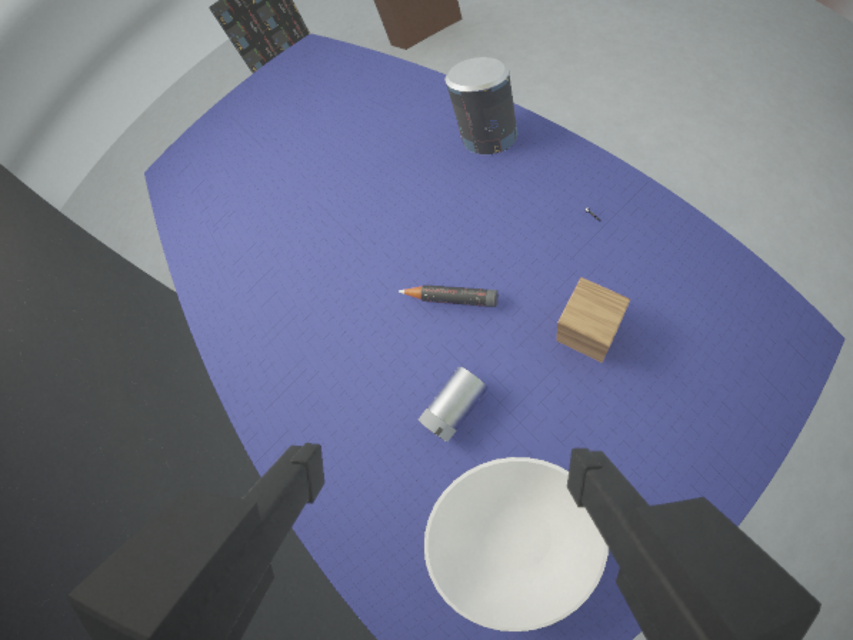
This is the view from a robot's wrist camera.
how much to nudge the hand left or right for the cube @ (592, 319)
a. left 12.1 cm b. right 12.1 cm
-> b. right 12.1 cm
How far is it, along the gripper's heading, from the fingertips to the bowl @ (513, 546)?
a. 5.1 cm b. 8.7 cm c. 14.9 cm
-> c. 14.9 cm
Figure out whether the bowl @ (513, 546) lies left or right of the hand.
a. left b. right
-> b. right
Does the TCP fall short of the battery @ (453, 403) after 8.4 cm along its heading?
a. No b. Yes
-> b. Yes
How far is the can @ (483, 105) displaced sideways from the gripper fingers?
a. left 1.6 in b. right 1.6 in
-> b. right 1.6 in
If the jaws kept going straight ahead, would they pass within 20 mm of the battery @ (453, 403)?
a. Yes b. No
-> b. No
